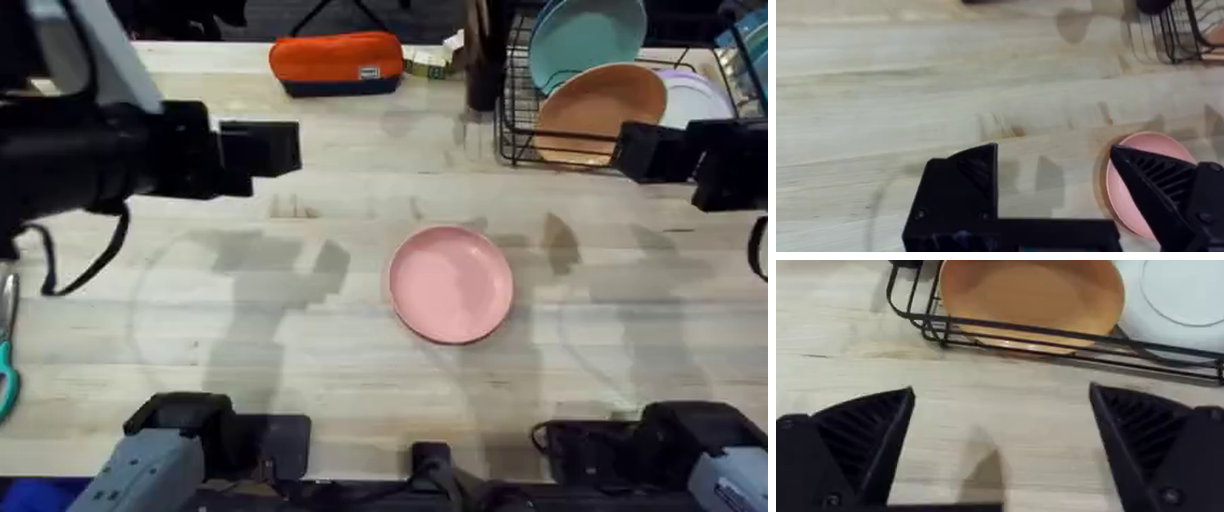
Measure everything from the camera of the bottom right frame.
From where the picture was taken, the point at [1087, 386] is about 17.4 in away.
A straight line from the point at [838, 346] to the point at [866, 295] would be 3.0 in long.
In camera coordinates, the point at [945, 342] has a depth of 18.2 in.
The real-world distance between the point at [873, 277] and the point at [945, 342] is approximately 5.5 in.
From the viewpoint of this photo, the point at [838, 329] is 18.6 in away.
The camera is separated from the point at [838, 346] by 18.3 in.
